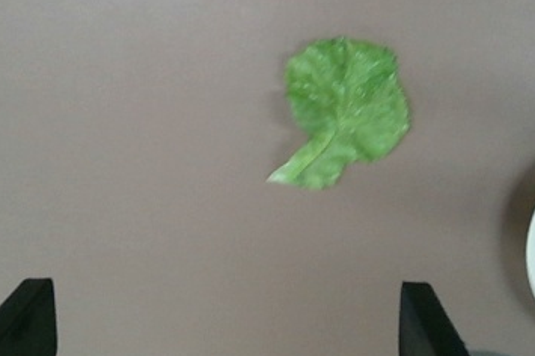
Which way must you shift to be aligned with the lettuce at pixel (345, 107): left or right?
Horizontally, the lettuce at pixel (345, 107) is offset from the gripper to the right.

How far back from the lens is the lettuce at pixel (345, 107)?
Looking through the camera, the lettuce at pixel (345, 107) is about 56.9 cm away.

